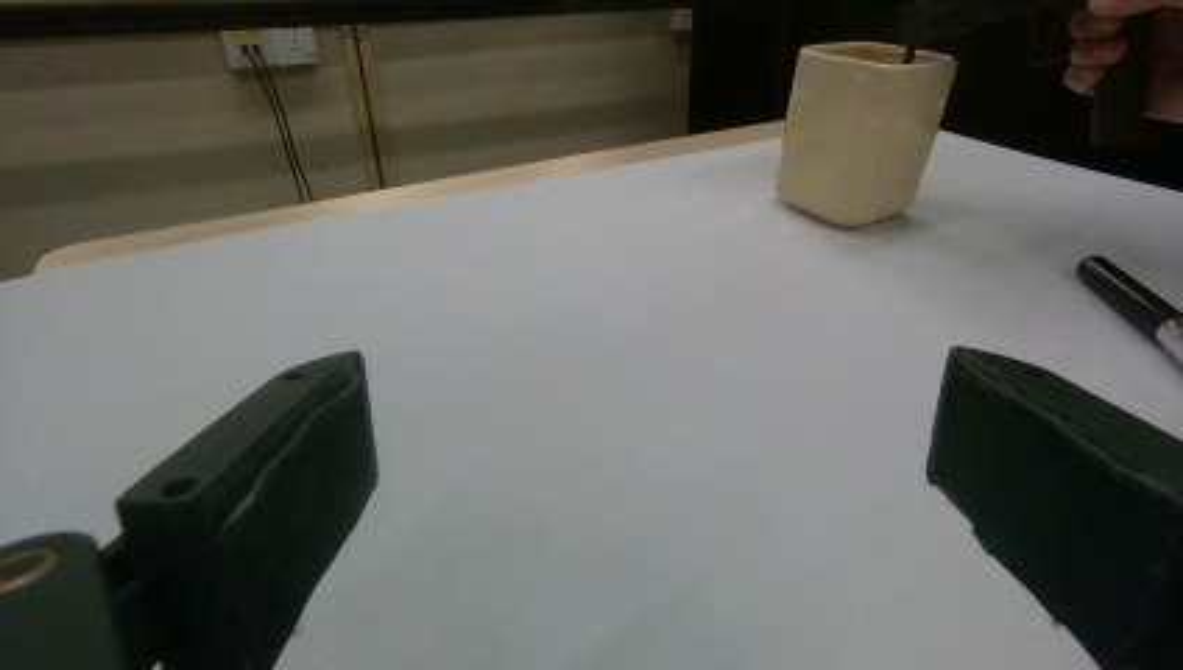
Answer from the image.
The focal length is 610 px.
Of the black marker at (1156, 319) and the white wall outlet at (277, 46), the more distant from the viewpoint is the white wall outlet.
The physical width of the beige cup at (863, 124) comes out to 0.10 meters.
